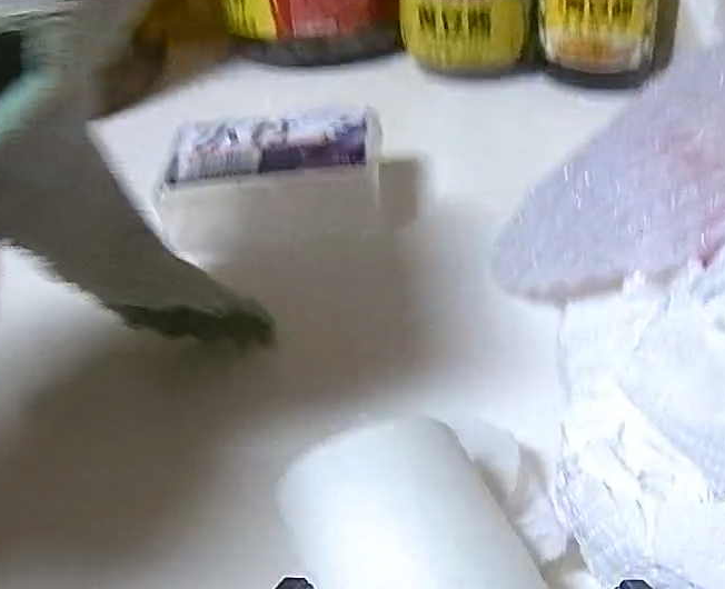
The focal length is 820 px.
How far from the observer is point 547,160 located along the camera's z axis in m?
0.35

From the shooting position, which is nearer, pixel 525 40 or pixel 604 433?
pixel 604 433

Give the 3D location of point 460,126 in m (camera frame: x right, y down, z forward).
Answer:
(0.045, -0.080, 0.384)

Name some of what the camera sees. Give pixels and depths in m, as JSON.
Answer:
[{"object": "white paper roll", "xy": [444, 551], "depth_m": 0.142}, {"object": "small tissue pack", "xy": [275, 150], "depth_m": 0.312}]

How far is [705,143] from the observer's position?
218mm

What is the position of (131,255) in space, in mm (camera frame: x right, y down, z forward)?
(-65, -12, 227)

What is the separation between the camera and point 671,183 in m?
0.23

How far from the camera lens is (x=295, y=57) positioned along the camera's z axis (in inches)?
17.47

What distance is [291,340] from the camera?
0.27 metres

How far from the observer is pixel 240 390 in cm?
25.6

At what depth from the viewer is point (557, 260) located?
269 millimetres

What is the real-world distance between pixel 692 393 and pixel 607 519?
36mm

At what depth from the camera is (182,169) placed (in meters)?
0.31

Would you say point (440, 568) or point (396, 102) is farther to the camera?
point (396, 102)

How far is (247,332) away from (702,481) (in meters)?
0.16

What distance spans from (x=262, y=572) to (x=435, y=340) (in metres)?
0.10

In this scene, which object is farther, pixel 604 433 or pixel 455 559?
pixel 604 433

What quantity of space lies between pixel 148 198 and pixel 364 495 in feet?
0.79
